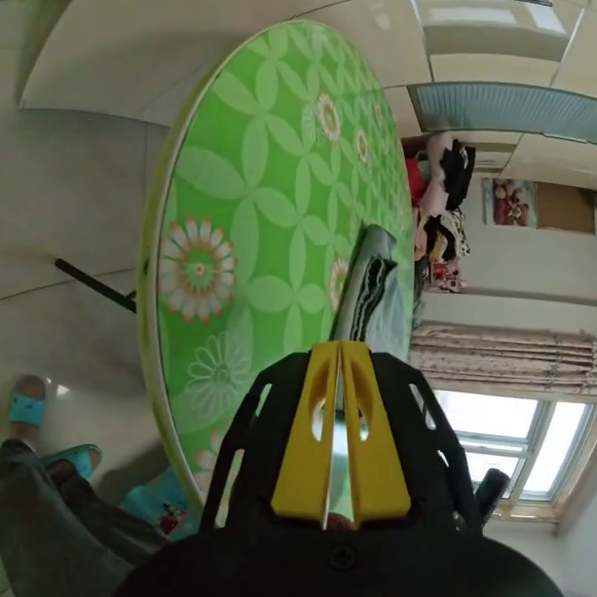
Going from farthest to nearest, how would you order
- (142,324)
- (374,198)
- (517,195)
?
(517,195) > (374,198) > (142,324)

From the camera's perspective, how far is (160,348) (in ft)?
0.465

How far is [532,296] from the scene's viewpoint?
1885 mm

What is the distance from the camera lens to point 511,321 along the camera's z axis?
76.18 inches

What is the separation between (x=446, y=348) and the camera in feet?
6.812

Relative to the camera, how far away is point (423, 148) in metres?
1.306

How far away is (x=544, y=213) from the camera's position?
1.748 metres

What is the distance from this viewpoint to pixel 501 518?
2.121 metres

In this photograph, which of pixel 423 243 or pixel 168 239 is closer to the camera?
pixel 168 239

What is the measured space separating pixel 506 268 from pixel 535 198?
71.4 centimetres

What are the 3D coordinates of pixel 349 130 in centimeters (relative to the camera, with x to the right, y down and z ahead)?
(7.0, -26.3, 38.3)

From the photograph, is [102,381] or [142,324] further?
[102,381]

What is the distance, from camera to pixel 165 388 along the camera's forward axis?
0.143 m

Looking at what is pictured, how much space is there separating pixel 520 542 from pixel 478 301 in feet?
10.623

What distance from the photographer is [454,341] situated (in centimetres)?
205.7

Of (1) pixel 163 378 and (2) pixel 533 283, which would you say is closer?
(1) pixel 163 378

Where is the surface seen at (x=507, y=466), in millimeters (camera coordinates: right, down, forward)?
(2588, 2002, 2284)

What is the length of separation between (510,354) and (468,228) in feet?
3.854

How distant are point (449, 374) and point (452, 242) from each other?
1170 mm

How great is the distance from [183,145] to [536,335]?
106.06 inches

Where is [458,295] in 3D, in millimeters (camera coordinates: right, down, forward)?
(1410, -68, 2176)

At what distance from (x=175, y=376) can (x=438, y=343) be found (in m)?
2.369

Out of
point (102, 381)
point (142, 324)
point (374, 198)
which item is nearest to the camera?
point (142, 324)
